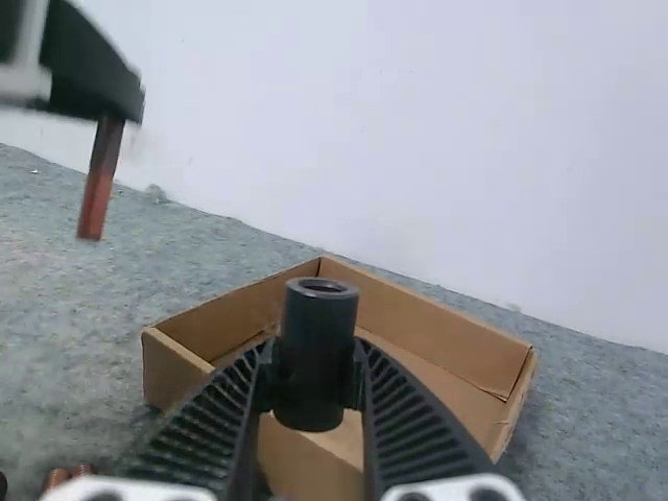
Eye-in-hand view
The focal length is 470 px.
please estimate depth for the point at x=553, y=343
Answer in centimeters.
41.0 cm

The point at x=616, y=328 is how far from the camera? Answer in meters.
0.443 m

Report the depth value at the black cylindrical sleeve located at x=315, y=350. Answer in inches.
4.7 in

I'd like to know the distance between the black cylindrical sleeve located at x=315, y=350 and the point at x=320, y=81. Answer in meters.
0.409 m

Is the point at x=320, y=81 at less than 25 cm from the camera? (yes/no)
no

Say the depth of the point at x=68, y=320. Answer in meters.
0.323 m

